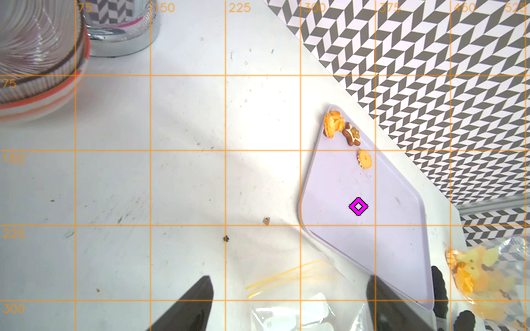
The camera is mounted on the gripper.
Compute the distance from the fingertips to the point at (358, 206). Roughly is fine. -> 0.31 metres.
